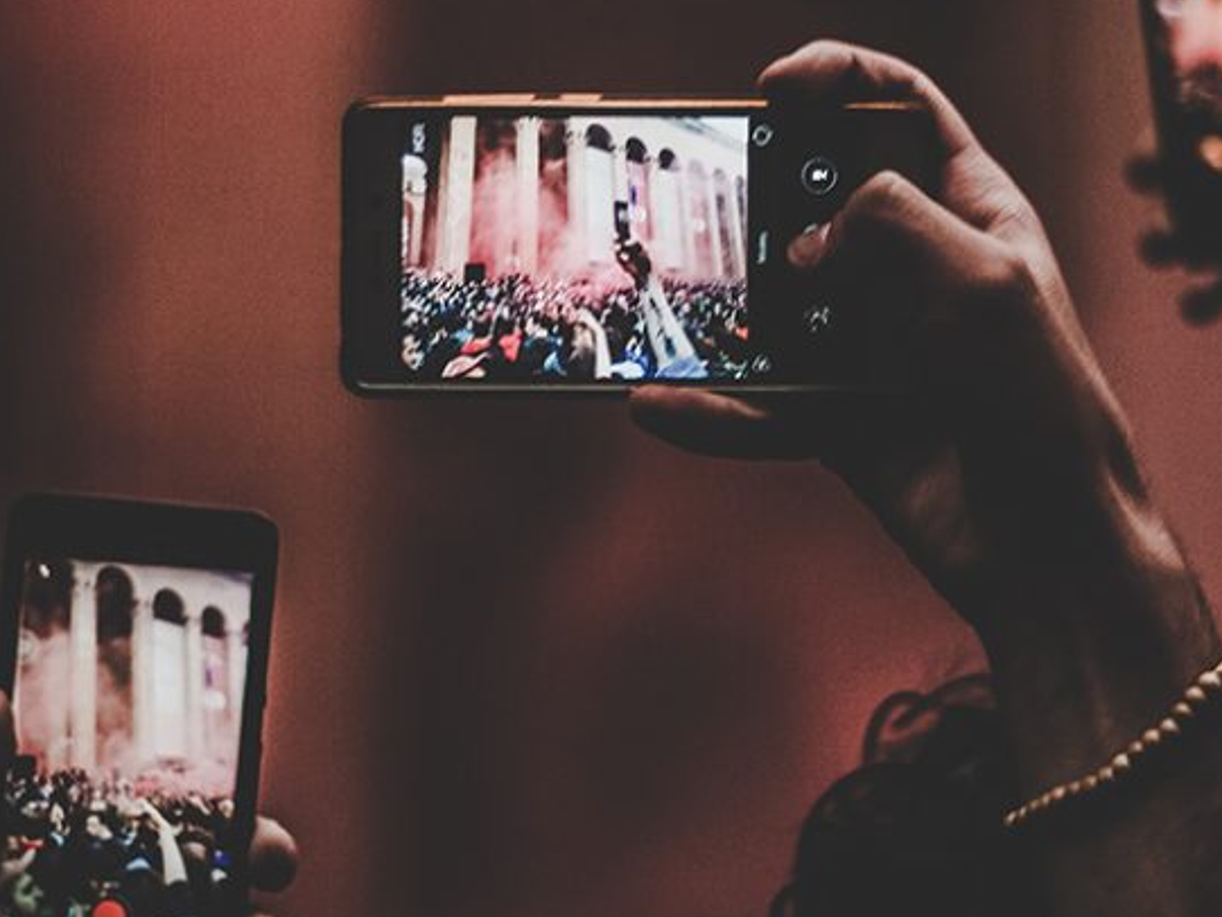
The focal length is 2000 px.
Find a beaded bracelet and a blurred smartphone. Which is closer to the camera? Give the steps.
Beaded bracelet: at (1137, 744), depth ≈ 46.3 cm
Blurred smartphone: at (606, 240), depth ≈ 53.3 cm
Compare the depths: 46.3 < 53.3
Closer to the camera: beaded bracelet
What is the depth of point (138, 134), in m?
0.648
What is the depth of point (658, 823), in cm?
64.8
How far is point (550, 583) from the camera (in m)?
0.649
